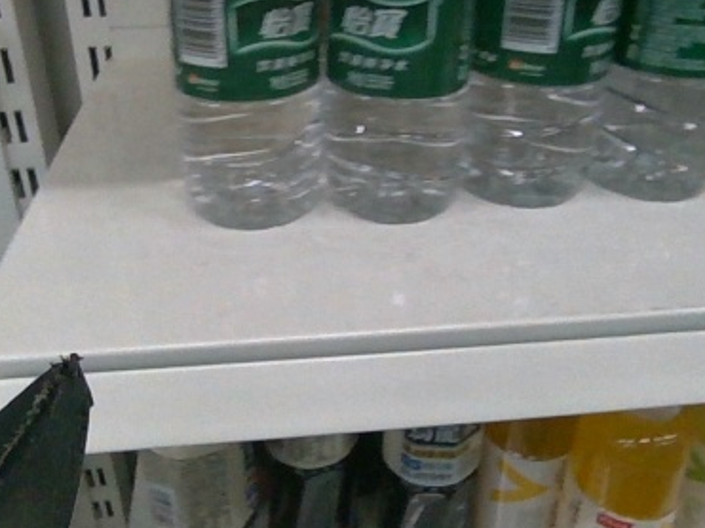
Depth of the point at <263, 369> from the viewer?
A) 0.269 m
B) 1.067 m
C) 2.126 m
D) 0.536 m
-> A
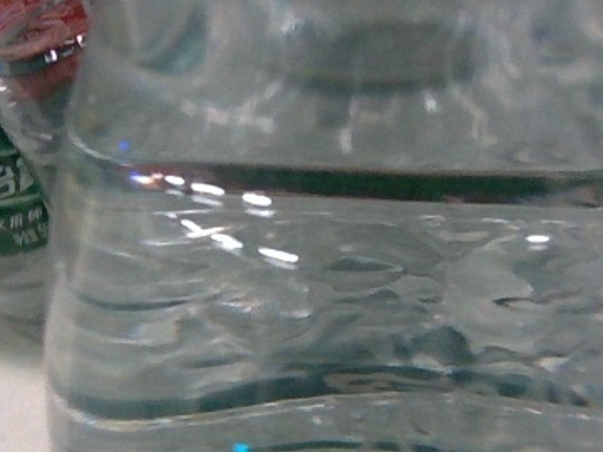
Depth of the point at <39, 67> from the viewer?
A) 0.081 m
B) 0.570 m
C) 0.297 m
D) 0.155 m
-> D
